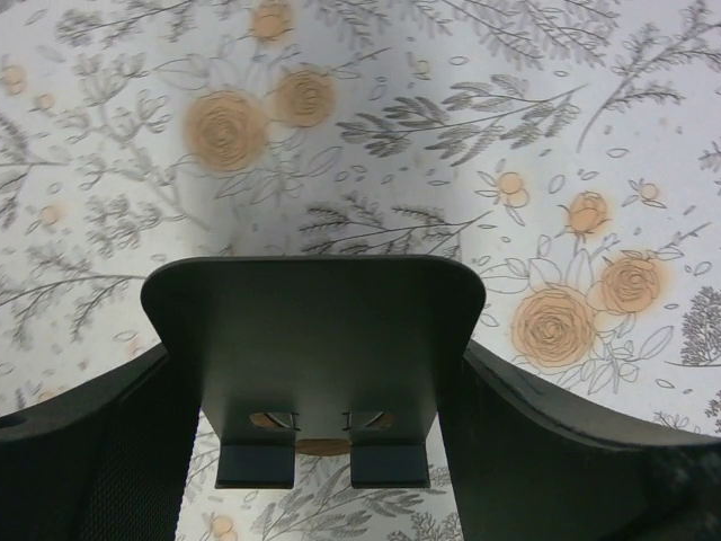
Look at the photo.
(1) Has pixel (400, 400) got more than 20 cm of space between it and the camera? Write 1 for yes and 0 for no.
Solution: 0
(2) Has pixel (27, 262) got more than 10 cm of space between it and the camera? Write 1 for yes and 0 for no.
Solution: 1
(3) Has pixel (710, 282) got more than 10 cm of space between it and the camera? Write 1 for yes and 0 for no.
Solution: 1
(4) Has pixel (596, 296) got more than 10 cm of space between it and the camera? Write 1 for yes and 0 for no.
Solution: 1
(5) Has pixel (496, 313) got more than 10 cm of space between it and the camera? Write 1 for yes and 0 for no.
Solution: 1
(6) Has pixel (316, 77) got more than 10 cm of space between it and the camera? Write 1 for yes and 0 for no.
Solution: 1
